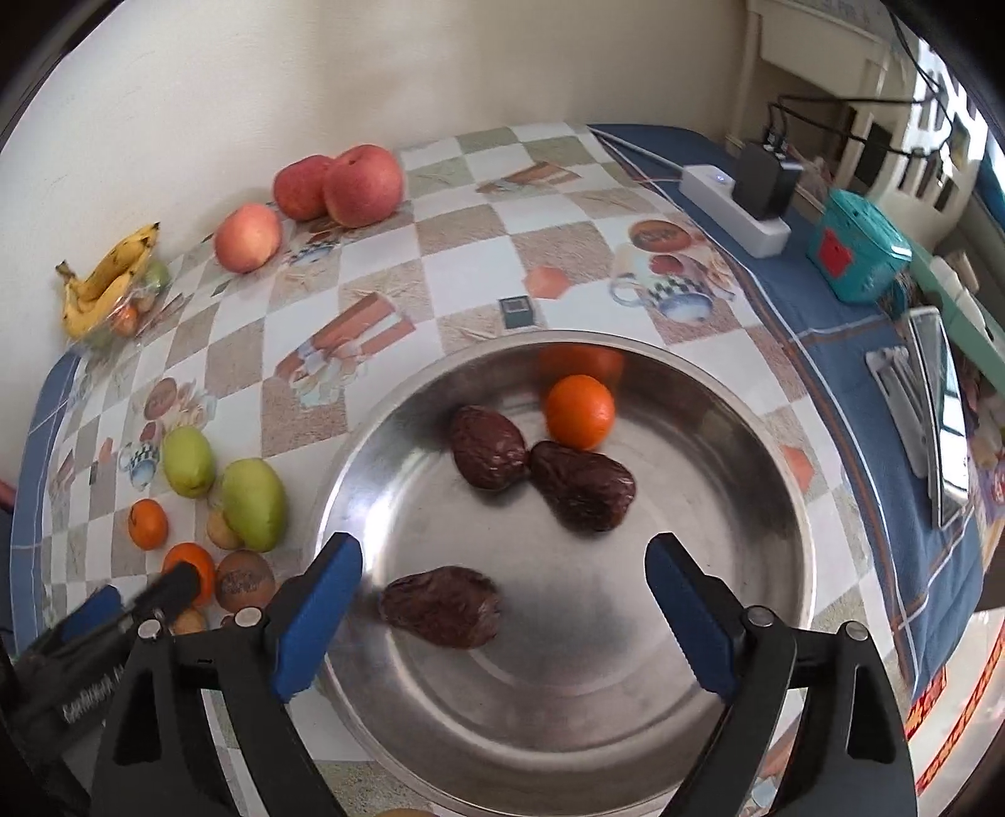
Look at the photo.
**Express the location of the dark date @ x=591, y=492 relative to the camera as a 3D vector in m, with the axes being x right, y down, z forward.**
(0.038, 0.025, 0.159)

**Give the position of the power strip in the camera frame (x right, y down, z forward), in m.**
(0.190, -0.227, 0.265)

